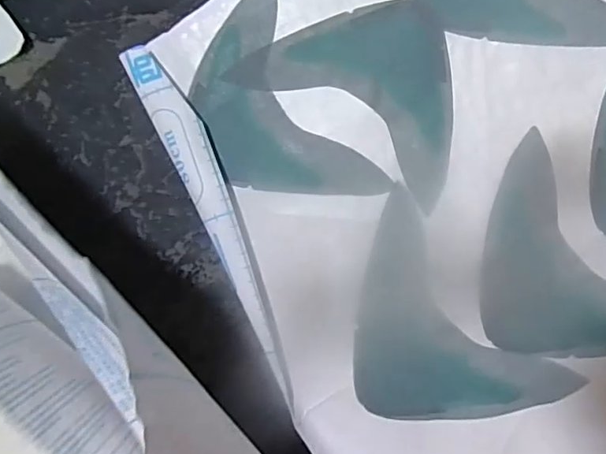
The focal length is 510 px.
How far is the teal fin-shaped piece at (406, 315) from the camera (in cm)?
34.8
